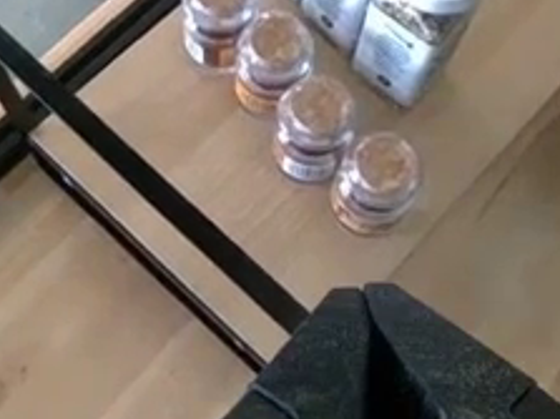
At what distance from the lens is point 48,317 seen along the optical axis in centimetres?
46.3

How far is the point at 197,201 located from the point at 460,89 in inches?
6.59

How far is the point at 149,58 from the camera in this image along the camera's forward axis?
46.7 centimetres

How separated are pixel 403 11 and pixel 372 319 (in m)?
0.32

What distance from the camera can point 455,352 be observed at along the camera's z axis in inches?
3.21

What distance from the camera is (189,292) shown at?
43.2 centimetres

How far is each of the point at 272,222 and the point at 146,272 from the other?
0.09m

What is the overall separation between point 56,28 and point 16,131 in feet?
3.54

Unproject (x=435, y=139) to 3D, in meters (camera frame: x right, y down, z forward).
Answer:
(0.088, -0.040, 0.462)

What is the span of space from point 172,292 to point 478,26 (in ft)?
0.79

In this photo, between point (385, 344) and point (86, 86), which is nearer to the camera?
point (385, 344)

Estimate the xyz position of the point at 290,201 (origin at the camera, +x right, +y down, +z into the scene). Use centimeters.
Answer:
(0.5, -0.4, 44.2)

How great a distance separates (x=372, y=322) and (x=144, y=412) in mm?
381

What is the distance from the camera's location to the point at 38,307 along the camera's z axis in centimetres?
46.5

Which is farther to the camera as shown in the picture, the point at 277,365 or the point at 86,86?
the point at 86,86

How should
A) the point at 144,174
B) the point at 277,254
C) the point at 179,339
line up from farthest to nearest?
the point at 179,339 > the point at 277,254 > the point at 144,174

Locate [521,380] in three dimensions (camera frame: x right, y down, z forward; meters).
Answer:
(0.022, 0.016, 0.076)

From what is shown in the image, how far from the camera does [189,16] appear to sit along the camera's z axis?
426mm

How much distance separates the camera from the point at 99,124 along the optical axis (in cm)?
31.0

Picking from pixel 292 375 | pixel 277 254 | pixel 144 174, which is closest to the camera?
pixel 292 375

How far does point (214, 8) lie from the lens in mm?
419

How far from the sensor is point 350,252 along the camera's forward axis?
435mm
